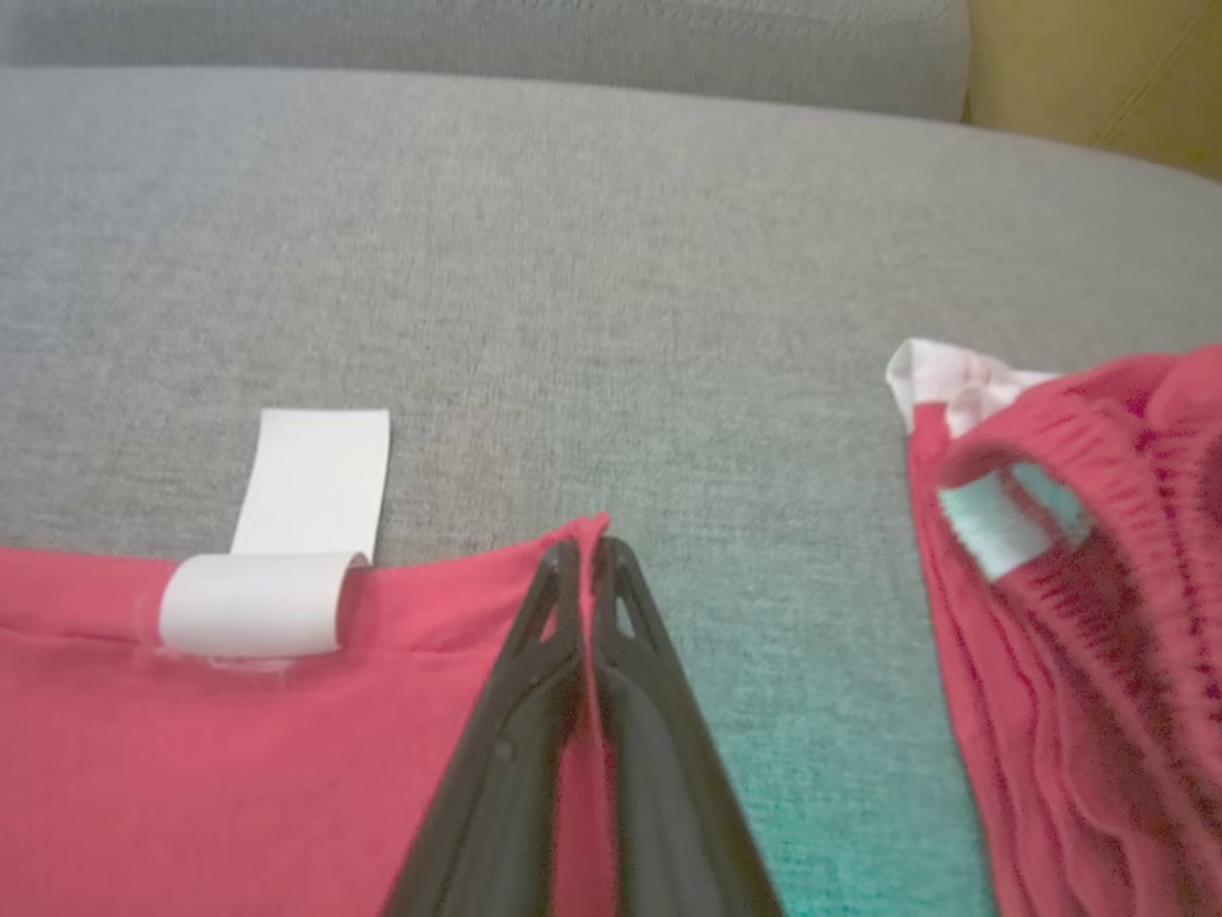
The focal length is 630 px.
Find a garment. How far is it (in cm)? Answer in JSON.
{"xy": [26, 766], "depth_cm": 9.2}
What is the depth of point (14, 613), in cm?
10.1
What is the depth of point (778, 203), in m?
0.174
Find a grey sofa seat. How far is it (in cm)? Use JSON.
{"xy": [868, 55], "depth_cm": 30.7}
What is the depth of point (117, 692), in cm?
9.8
